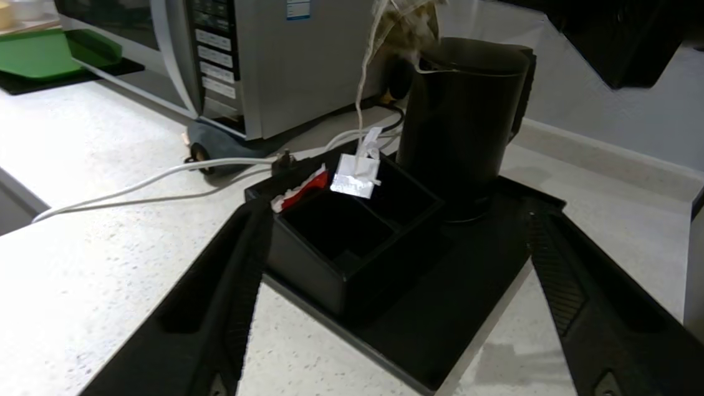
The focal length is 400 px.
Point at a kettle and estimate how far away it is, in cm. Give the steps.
Location: (463, 125)
Edge pixels: (410, 94), (511, 132)
Apparent span = sqrt((511 - 410)**2 + (132 - 94)**2) = 108 px
True span ~ 12.0 cm
Distance from the camera = focal length * true span / apparent span = 400 * 12.0 / 108 = 44.4 cm
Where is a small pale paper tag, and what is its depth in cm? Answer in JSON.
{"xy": [355, 175], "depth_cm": 40.6}
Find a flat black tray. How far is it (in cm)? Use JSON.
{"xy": [463, 323], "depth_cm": 36.0}
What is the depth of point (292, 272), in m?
0.364
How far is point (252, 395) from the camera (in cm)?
30.0
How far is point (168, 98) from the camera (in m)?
0.641
